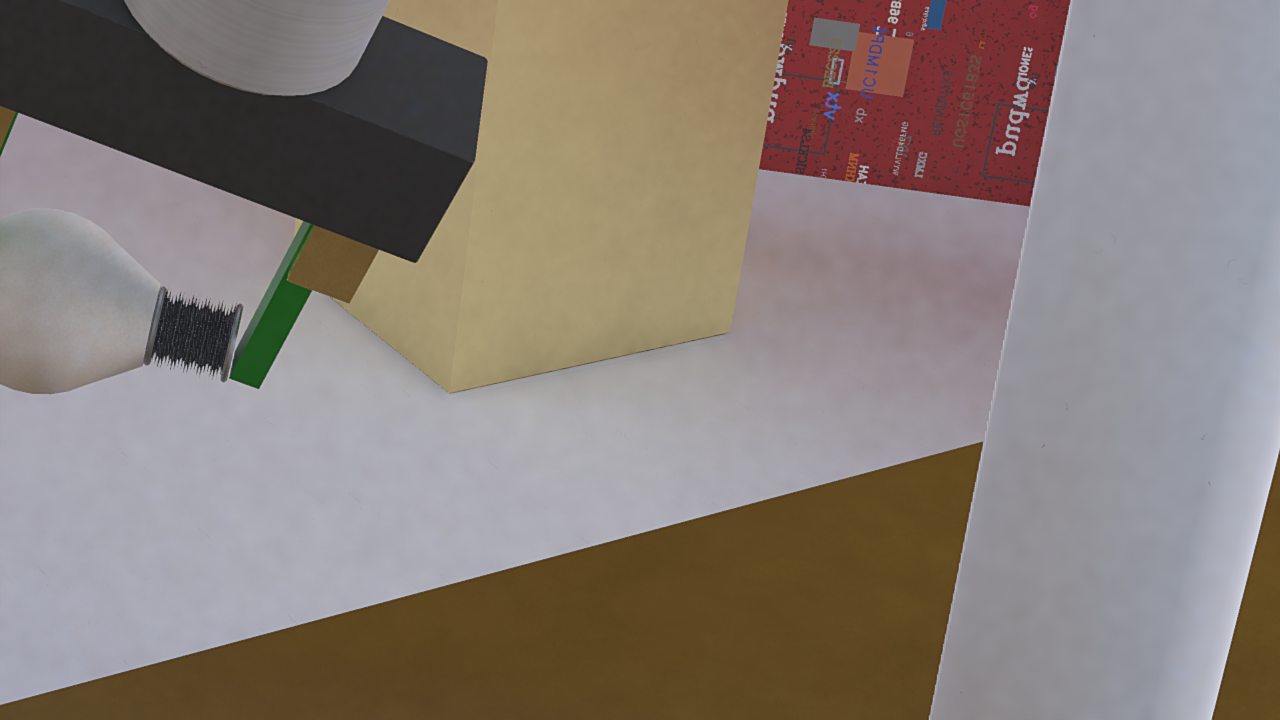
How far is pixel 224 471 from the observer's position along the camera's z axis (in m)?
2.509

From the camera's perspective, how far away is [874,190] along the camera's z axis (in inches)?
131.99

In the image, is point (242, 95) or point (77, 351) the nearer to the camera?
point (242, 95)

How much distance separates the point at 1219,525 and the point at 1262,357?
0.044 meters

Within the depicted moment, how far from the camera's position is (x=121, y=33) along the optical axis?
0.715 meters

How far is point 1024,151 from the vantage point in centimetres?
334.5

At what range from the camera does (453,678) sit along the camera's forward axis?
1.076m

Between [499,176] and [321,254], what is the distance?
1.835 m

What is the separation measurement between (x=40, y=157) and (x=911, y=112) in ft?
3.481

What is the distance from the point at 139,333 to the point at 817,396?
2045mm

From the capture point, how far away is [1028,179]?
336.2 cm

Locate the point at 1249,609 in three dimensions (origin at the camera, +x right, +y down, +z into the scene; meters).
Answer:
(0.278, 0.114, 1.216)

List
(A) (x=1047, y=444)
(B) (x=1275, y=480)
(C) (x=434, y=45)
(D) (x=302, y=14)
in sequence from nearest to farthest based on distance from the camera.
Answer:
(A) (x=1047, y=444), (D) (x=302, y=14), (C) (x=434, y=45), (B) (x=1275, y=480)

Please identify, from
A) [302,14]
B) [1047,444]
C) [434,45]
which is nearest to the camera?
[1047,444]

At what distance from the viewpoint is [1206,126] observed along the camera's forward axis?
57.1 cm

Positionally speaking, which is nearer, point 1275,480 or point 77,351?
point 77,351

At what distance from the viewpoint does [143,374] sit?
2655mm

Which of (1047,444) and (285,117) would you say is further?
(285,117)

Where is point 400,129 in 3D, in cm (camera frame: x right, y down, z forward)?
(-6.6, -6.4, 73.7)

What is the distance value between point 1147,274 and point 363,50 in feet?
0.815

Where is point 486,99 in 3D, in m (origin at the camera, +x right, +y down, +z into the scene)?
(-0.147, -0.250, 2.560)

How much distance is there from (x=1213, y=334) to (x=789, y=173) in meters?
2.781

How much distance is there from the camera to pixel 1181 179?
577 millimetres
